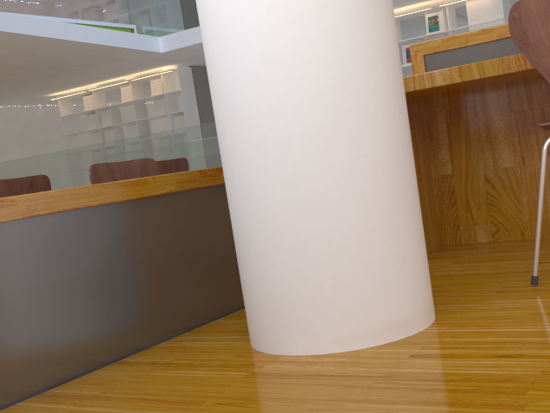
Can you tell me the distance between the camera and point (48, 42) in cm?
987

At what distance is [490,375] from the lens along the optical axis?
1245 mm

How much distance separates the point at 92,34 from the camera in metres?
10.1

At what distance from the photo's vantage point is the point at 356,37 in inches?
60.4

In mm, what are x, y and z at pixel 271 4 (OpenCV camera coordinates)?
(-5, -393, 1513)

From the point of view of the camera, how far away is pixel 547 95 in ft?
8.39

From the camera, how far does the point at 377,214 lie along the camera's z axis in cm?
155

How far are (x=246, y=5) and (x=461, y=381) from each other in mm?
827

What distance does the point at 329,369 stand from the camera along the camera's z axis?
1.44m

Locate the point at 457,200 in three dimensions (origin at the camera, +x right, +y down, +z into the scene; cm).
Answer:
(67, -2, 278)

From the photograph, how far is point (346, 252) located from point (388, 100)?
1.08 ft

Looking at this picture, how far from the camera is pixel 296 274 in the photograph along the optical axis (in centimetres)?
156

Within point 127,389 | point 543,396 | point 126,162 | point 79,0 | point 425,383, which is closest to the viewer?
point 543,396

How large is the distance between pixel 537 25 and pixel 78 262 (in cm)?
120

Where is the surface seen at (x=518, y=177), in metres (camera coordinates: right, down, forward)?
(0.85, -0.10, 2.65)

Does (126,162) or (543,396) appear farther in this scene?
(126,162)

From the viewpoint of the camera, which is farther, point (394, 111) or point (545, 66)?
point (545, 66)

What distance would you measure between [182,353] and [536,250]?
0.89m

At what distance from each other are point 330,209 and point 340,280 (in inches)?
5.6

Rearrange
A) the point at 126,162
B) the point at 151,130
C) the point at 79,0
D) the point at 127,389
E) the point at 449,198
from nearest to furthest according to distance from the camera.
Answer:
1. the point at 127,389
2. the point at 449,198
3. the point at 126,162
4. the point at 79,0
5. the point at 151,130

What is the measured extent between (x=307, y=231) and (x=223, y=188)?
697 mm

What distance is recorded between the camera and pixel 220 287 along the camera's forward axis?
2143 millimetres

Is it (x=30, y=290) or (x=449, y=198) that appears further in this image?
(x=449, y=198)
